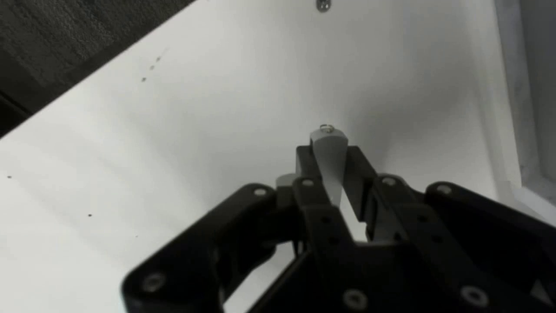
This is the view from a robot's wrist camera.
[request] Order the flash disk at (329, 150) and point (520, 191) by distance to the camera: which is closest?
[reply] When the flash disk at (329, 150) and point (520, 191) are compared by distance to the camera, the closer is the flash disk at (329, 150).
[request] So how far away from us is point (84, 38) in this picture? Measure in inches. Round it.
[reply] The range from the camera to point (84, 38) is 31 in.
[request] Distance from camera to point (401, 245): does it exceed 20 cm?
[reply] no
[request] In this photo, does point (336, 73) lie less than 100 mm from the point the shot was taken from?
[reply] no
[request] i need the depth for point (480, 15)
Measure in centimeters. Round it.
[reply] The camera sees point (480, 15) at a depth of 18 cm.
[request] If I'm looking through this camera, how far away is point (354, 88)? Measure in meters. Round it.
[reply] The estimated depth of point (354, 88) from the camera is 0.19 m.
